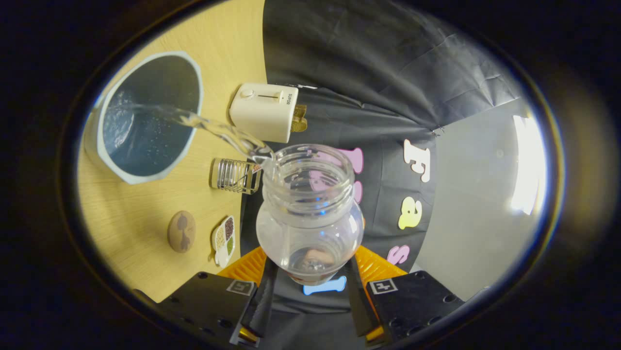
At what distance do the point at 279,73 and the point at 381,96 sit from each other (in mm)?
662

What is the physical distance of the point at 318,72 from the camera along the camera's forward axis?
2.350 ft

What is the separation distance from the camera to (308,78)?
0.78 metres

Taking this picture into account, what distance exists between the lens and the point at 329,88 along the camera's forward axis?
851 millimetres

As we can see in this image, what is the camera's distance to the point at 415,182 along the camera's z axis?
957 mm

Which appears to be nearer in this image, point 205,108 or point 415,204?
point 205,108

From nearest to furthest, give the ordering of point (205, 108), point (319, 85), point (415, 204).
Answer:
1. point (205, 108)
2. point (319, 85)
3. point (415, 204)

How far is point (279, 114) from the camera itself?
34.3 centimetres

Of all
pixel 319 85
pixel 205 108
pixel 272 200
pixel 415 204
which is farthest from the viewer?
pixel 415 204

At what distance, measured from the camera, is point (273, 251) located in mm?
87

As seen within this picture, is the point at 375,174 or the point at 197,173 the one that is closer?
the point at 197,173

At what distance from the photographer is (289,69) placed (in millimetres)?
700

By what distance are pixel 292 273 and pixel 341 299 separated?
107.2 centimetres

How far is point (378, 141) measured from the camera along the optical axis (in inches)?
36.78

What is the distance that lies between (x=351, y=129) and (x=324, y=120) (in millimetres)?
174

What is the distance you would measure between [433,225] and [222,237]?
1.54 meters

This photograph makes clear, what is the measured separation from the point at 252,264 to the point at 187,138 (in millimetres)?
104

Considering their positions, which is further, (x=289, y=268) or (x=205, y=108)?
(x=205, y=108)

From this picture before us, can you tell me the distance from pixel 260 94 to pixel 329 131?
1.995ft

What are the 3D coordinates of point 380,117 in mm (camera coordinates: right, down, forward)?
(458, -503, 948)

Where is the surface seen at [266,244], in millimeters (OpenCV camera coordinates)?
(-29, 45, 89)

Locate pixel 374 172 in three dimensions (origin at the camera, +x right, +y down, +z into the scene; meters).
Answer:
(0.362, -0.061, 0.900)

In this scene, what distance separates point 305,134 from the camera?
2.795ft
